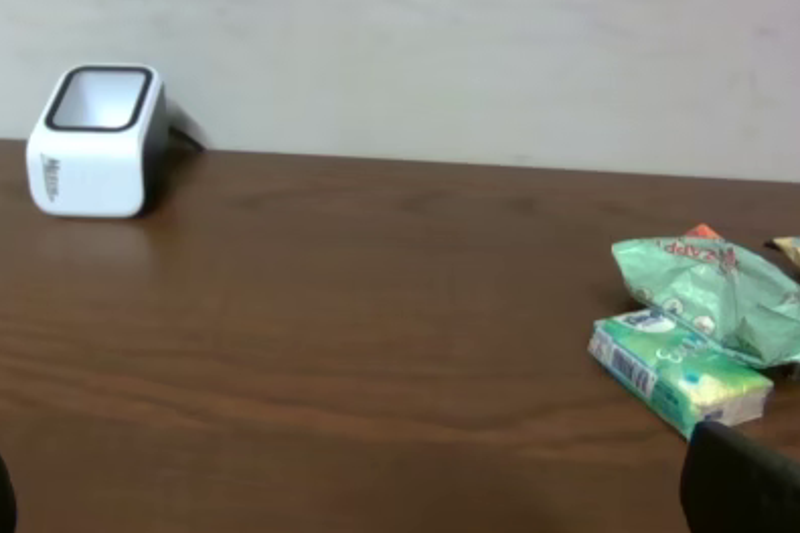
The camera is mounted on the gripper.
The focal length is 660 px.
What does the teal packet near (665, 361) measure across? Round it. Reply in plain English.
2 in or so.
